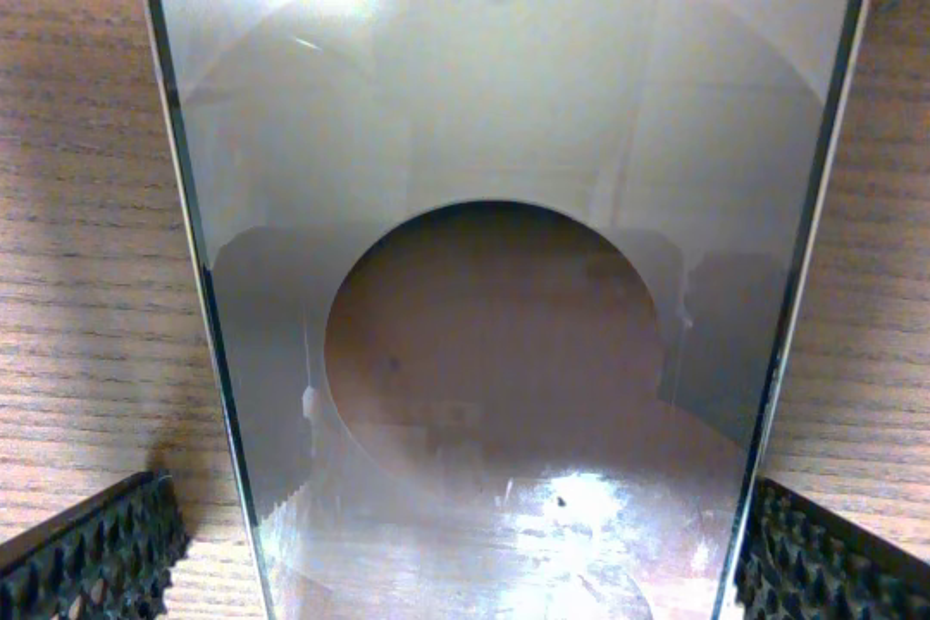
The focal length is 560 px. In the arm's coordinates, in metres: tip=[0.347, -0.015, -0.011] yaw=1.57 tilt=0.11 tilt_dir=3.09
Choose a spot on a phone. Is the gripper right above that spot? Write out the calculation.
Phone: pixel (495, 257)
Going straight down, the gripper lands at: (460, 508)
Gap right in the picture ≈ 0.005 m
Gap up in the picture ≈ 0.046 m
Picture right, in the arm's axes = (cos(yaw), sin(yaw)) = (cos(1.57), sin(1.57)) = (0.001, 1.000)
Picture up, in the arm's axes = (-sin(yaw), cos(yaw)) = (-1.000, 0.001)
Move = gap right * picture right + gap up * picture up = 0.005 * (0.001, 1.000) + 0.046 * (-1.000, 0.001) = (-0.046, 0.005) m
Goal = tip + move = (0.347, -0.015) + (-0.046, 0.005) = (0.301, -0.010) m
Length of the move = sqrt((-0.046)^2 + 0.005^2) = 0.046 m
Lined up (within 0.02 m)? 0.046 >= 0.02, so no
